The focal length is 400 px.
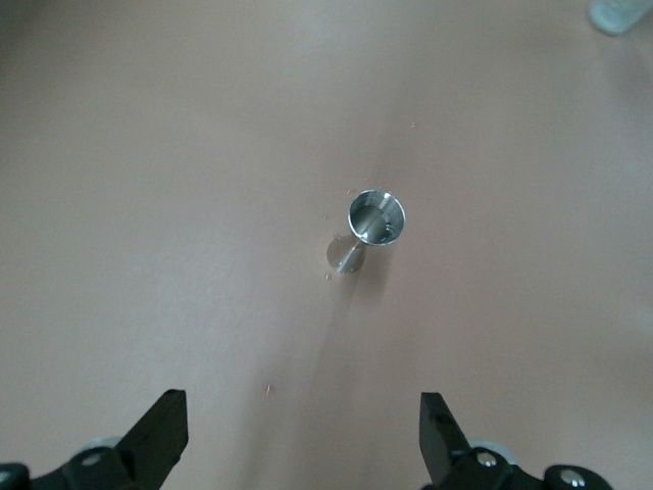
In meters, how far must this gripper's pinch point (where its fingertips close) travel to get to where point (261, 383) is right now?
0.223

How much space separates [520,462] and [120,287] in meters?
0.432

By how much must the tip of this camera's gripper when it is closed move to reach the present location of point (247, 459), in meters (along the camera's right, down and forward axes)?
(-0.063, 0.126, 0.186)

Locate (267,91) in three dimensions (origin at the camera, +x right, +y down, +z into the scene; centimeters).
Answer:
(-7.3, -18.7, 46.7)

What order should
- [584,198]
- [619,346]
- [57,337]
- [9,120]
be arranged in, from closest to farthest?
1. [57,337]
2. [9,120]
3. [619,346]
4. [584,198]

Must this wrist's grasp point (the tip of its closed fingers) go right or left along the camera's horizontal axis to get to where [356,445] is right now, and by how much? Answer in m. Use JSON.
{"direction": "right", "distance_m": 0.036}

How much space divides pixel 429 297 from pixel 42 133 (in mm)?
437

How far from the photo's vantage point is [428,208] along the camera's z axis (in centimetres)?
46.4

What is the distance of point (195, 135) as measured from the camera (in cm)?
43.2

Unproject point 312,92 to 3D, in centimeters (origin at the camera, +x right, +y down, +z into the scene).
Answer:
(-2.1, -19.0, 47.9)

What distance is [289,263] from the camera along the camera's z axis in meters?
0.411

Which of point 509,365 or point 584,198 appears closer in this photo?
point 509,365

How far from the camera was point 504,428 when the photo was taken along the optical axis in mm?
404

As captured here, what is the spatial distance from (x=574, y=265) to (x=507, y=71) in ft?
0.936

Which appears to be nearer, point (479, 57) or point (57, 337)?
point (57, 337)

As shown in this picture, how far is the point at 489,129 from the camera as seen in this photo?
51.8 centimetres

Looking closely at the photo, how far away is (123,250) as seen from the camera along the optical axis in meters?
0.382

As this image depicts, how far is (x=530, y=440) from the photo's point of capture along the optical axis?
1.333 ft

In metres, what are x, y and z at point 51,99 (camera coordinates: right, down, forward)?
(-0.292, -0.157, 0.411)

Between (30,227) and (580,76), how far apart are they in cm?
72.9

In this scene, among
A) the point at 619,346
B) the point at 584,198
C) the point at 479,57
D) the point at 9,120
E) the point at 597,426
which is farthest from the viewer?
the point at 479,57

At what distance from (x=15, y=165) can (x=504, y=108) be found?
0.576m

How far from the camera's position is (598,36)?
0.618 m

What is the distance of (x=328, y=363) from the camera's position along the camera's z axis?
0.389 meters

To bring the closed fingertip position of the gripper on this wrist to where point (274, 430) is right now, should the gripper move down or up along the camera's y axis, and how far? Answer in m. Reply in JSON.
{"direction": "down", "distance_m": 0.104}

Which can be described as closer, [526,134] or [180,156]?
[180,156]

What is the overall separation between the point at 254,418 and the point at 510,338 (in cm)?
28.5
